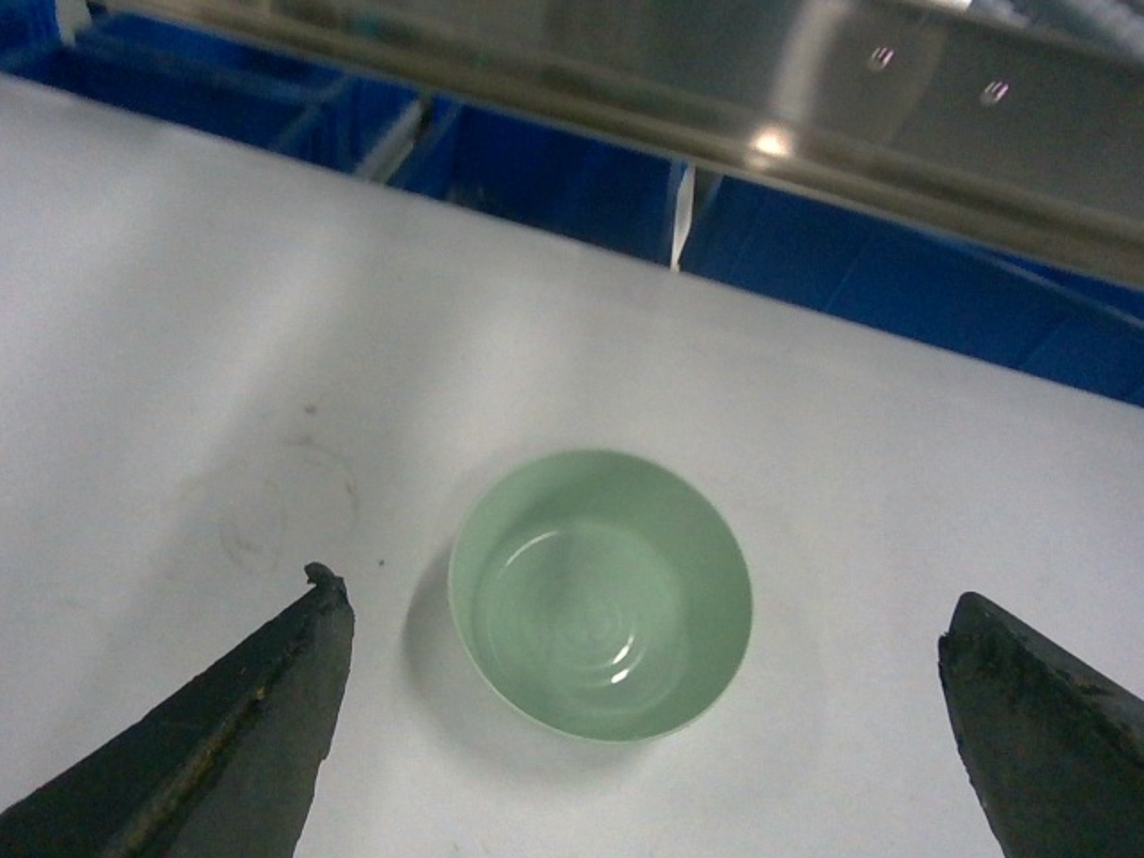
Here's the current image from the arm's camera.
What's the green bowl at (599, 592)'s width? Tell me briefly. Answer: I'd say 117 millimetres.
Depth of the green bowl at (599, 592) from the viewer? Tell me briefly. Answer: I'd estimate 318 millimetres.
